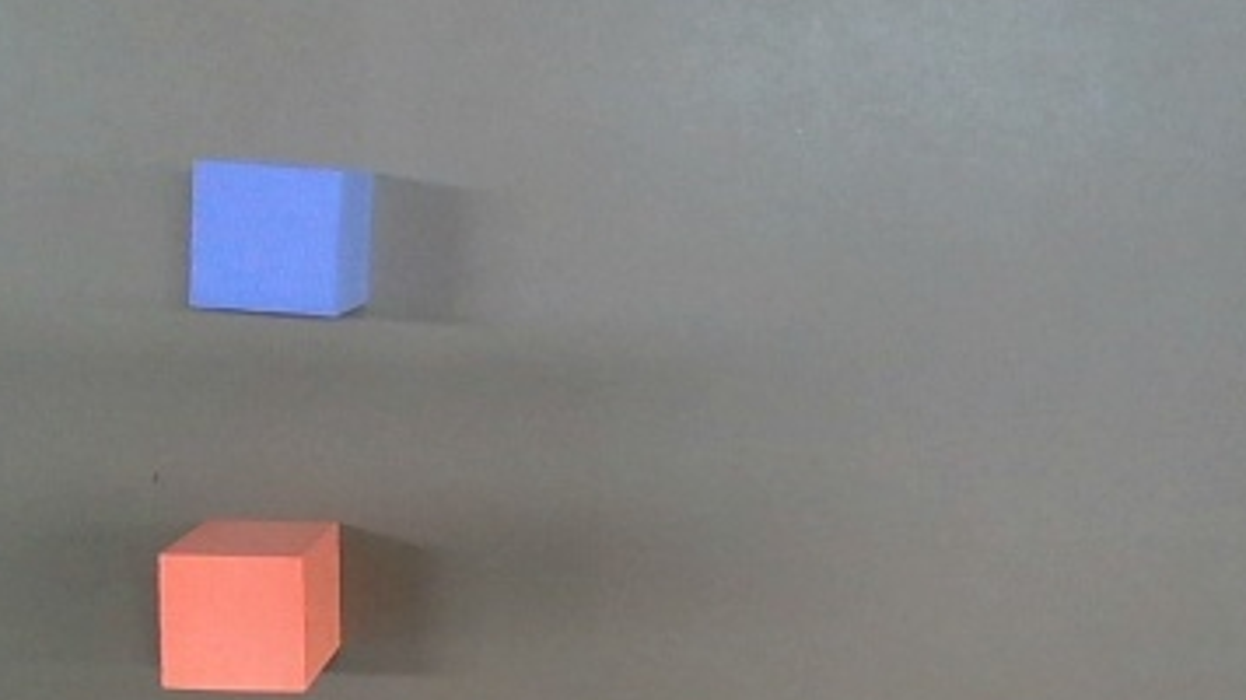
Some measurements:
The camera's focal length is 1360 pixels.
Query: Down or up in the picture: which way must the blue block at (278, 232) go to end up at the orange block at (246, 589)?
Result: down
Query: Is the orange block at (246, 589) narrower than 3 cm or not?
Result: nope
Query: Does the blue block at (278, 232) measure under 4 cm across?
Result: nope
